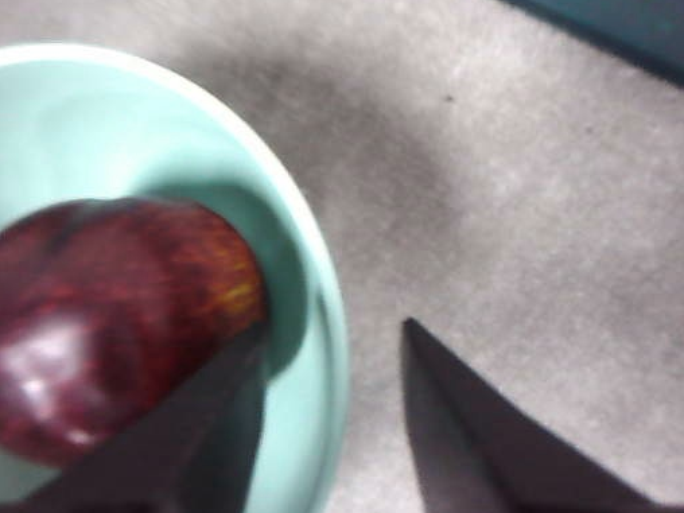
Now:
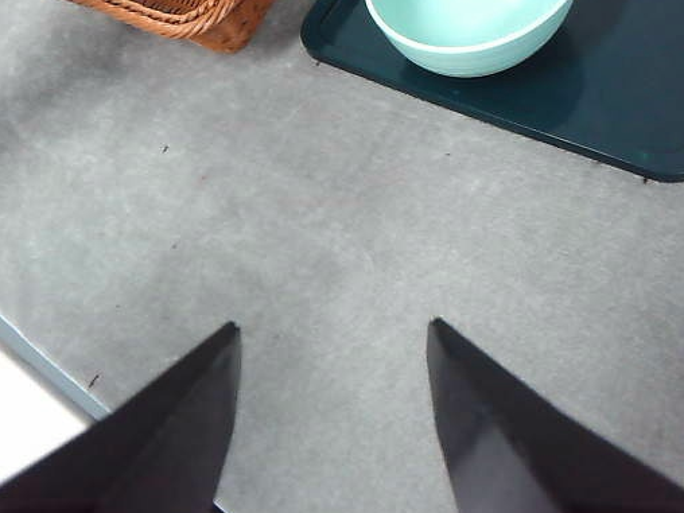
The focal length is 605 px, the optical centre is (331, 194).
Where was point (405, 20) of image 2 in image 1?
out of view
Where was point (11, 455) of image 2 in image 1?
out of view
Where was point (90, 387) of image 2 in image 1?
out of view
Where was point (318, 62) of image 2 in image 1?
out of view
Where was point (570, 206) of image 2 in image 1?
out of view
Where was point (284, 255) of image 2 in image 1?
hidden
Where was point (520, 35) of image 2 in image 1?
out of view
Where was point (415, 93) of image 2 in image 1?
out of view
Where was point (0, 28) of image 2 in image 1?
out of view
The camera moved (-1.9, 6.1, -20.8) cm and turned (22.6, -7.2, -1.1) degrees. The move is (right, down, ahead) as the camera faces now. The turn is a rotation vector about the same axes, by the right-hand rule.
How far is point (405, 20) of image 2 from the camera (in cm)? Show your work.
Match in image 1: out of view, so can't triangulate
Depth by eye: about 36.9 cm
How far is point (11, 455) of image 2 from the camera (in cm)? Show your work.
Match in image 1: out of view, so can't triangulate
Depth by eye: about 36.1 cm
